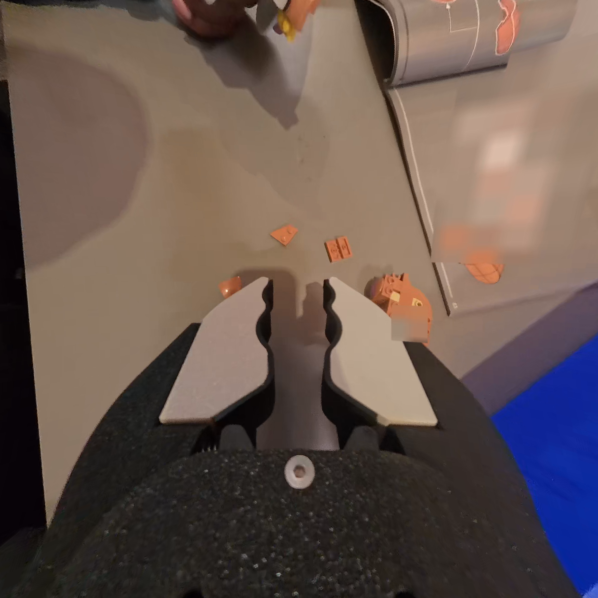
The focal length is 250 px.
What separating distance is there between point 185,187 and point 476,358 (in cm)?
25.4

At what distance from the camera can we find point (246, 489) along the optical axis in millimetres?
47

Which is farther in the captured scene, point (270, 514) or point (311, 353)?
point (311, 353)

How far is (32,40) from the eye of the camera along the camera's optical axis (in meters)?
0.218

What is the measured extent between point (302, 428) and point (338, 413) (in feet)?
0.383

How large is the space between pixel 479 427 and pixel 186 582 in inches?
2.63

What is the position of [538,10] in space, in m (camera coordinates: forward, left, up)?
(0.175, -0.167, 0.201)

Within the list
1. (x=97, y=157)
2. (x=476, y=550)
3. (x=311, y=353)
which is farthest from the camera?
(x=97, y=157)

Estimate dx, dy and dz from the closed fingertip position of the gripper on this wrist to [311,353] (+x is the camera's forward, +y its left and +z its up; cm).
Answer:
(3.7, -1.0, -4.9)

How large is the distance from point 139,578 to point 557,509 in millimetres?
141

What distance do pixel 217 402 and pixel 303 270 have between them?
0.443ft

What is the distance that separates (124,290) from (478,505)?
222 mm

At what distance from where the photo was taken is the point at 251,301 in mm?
106

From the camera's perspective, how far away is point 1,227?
191 mm

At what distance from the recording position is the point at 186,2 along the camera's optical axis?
0.601ft

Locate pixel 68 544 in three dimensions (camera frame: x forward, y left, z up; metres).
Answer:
(0.043, 0.040, -0.042)

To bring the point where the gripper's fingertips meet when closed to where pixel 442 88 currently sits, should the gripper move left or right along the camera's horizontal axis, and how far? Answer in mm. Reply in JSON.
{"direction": "right", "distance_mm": 115}

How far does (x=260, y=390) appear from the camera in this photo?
0.070m

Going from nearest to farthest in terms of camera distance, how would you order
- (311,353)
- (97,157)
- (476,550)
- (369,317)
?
(476,550) → (369,317) → (311,353) → (97,157)

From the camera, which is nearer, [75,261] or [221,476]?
[221,476]

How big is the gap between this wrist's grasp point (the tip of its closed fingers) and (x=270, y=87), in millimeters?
182

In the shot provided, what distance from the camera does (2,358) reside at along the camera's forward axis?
172 millimetres

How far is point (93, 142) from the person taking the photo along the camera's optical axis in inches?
8.06

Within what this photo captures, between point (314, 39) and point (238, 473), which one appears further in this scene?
point (314, 39)

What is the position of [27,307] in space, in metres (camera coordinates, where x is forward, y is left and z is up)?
(0.196, 0.212, -0.007)

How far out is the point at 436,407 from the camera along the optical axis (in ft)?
0.218

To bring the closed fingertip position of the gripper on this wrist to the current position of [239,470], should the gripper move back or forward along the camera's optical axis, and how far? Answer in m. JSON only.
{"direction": "back", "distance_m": 0.094}
